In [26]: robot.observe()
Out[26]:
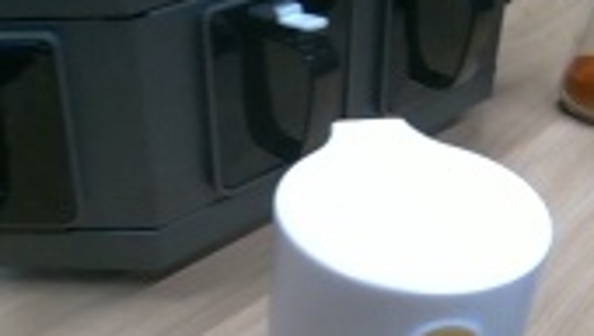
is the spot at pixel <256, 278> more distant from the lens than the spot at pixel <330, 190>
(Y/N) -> Y
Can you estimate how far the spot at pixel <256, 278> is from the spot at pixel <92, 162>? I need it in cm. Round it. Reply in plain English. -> That's roughly 10cm.
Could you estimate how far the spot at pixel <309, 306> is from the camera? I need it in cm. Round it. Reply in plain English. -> It's 18cm away.
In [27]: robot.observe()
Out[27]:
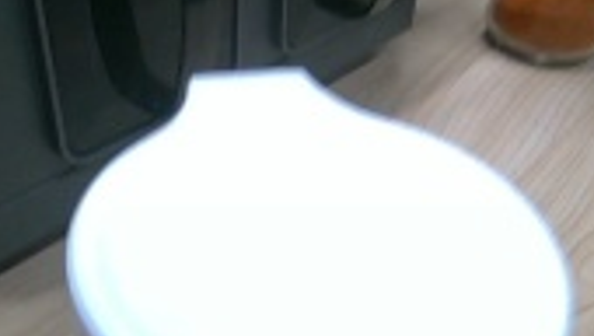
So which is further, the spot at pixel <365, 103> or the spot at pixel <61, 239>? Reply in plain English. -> The spot at pixel <365, 103> is farther.
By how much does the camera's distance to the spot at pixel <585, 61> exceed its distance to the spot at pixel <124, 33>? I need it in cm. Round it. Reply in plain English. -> The spot at pixel <585, 61> is 20cm farther back.
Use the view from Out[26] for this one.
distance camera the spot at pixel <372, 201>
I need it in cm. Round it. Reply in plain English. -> Its depth is about 18cm.
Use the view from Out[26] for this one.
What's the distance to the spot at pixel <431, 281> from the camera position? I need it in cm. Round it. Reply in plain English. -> It's about 16cm away.
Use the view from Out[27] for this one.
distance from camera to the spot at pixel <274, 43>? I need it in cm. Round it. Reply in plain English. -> Roughly 34cm from the viewpoint.
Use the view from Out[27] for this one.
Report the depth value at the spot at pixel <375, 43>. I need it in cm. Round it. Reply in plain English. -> Somewhere near 41cm.
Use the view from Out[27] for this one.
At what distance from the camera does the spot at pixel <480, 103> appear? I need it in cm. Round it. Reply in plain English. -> Its depth is about 41cm.
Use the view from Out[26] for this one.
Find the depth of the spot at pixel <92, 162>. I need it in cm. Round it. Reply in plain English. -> That's 31cm.
